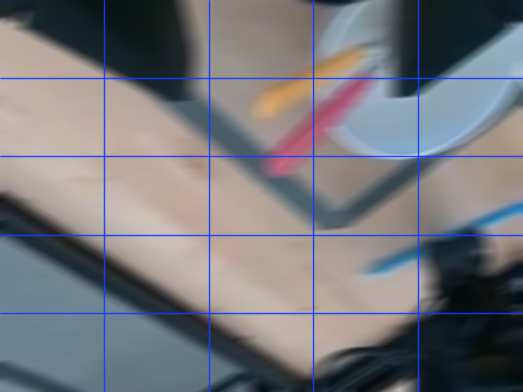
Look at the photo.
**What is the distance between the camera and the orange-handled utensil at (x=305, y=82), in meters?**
0.352 metres.

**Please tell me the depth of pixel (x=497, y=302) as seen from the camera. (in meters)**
0.503 metres.

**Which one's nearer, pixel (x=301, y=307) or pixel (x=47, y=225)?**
Pixel (x=47, y=225).

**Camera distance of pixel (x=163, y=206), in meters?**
0.524 metres.

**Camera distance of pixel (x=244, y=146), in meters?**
0.497 metres.

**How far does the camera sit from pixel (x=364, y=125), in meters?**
0.434 metres.

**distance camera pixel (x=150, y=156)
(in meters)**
0.488 metres.

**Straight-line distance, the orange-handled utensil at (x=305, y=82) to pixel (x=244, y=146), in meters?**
0.152 metres.

